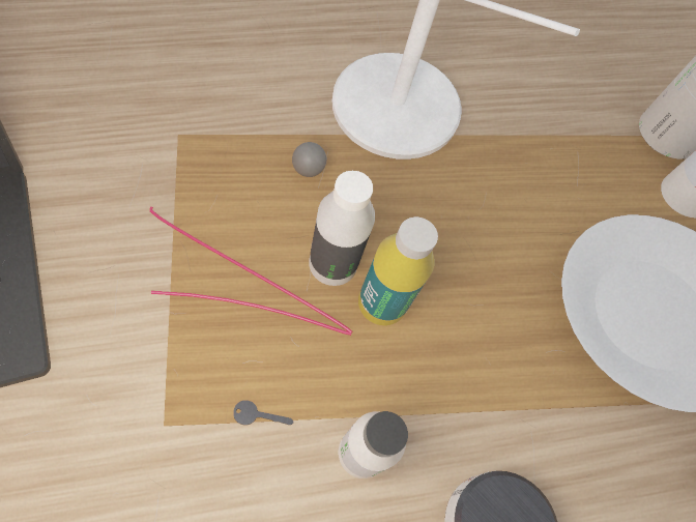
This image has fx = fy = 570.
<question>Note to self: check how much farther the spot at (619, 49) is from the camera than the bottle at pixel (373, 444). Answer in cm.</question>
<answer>36.9</answer>
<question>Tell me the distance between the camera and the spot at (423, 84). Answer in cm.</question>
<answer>68.0</answer>
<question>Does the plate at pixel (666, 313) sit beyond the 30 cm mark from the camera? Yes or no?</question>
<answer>Yes</answer>
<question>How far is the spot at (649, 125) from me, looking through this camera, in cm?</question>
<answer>68.7</answer>
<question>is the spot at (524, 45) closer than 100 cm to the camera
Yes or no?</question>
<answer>Yes</answer>
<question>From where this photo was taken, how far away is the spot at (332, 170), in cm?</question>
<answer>62.8</answer>
